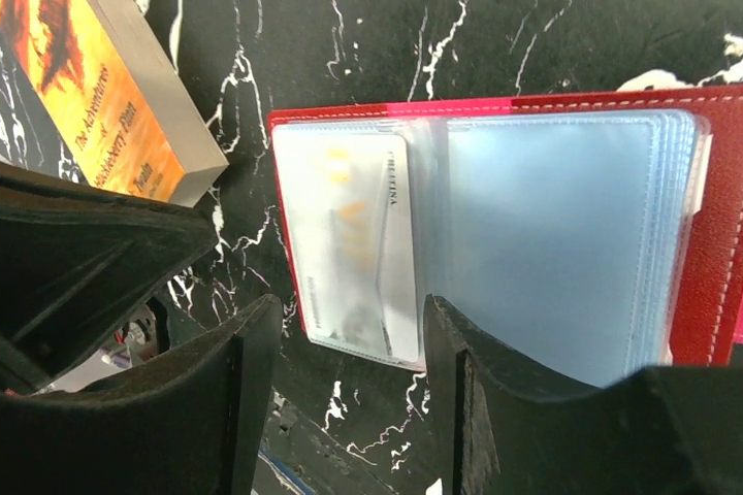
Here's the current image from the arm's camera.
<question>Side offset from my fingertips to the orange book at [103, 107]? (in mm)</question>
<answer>left: 128</answer>
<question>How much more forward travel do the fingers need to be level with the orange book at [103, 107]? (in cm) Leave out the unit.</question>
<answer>12.0</answer>
